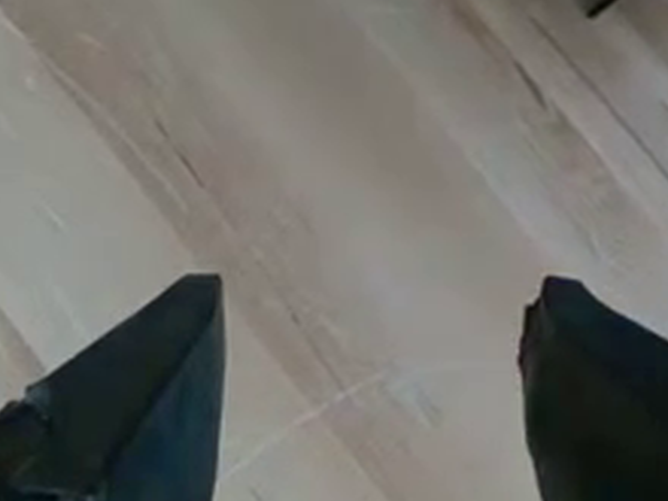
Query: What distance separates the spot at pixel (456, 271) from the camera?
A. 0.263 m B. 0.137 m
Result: A.
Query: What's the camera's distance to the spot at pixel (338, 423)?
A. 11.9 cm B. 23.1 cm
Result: B.
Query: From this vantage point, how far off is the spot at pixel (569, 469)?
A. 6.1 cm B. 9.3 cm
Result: B.
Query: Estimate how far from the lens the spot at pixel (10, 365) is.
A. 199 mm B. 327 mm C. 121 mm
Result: A.
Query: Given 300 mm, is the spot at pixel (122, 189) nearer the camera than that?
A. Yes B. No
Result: A.
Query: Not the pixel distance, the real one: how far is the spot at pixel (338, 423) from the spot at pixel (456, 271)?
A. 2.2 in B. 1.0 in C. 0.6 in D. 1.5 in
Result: A.
